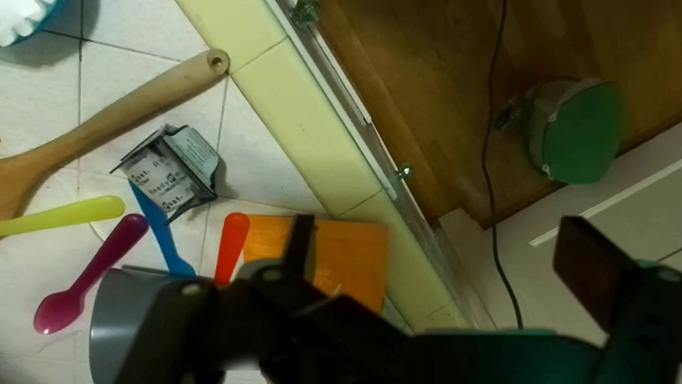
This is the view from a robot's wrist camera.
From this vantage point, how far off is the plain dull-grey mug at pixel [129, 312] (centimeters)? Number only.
35.1

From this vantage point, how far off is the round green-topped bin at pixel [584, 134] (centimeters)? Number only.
109.6

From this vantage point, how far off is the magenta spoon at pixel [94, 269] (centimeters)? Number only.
40.5

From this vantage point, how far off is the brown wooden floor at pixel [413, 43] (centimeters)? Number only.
120.0

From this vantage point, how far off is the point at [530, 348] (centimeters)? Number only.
9.2

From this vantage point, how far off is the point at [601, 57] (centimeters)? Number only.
125.0

